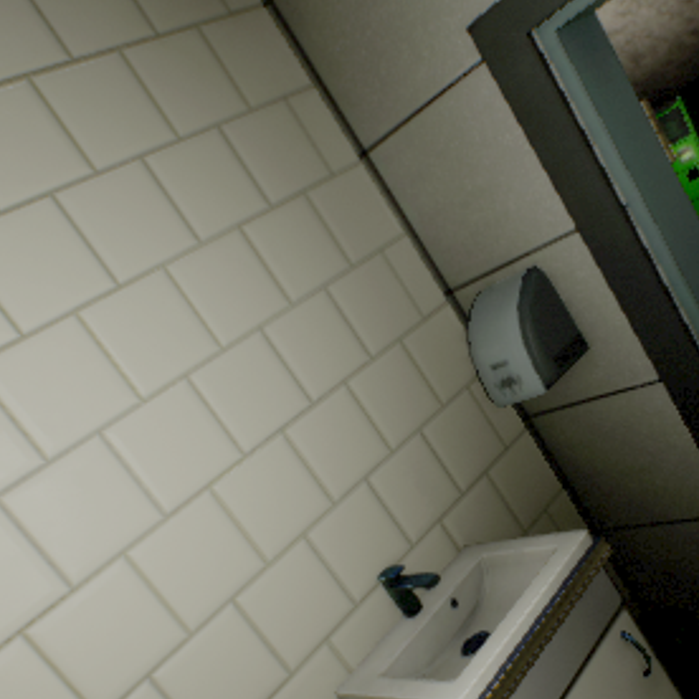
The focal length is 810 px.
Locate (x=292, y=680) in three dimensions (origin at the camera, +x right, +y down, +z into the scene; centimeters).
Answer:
(-13, 83, 201)

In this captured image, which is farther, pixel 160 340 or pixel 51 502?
pixel 160 340

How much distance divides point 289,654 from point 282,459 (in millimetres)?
495

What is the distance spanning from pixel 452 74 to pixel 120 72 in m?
0.83

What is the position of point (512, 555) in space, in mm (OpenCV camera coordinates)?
(456, 575, 2152)

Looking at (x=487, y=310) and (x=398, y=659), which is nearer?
(x=398, y=659)

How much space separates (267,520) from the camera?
2097 millimetres

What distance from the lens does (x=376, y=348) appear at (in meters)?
2.42

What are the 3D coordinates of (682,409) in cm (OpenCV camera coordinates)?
(95, 17, 216)

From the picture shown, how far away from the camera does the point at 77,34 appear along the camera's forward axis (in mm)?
2210

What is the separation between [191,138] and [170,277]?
15.6 inches

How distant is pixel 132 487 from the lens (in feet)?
6.42

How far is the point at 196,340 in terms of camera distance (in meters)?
2.14

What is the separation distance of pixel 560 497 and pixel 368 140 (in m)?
1.30

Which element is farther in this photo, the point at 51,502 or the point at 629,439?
the point at 629,439

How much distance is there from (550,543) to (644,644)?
40cm

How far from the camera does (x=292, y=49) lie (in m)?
2.56

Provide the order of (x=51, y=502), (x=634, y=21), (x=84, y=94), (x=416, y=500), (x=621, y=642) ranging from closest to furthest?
(x=51, y=502), (x=621, y=642), (x=84, y=94), (x=416, y=500), (x=634, y=21)

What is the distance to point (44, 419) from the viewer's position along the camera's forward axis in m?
1.91

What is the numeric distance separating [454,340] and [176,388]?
92 cm

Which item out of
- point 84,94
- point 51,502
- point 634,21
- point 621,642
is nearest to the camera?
point 51,502

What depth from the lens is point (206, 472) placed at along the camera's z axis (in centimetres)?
206

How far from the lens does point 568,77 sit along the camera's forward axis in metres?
1.97
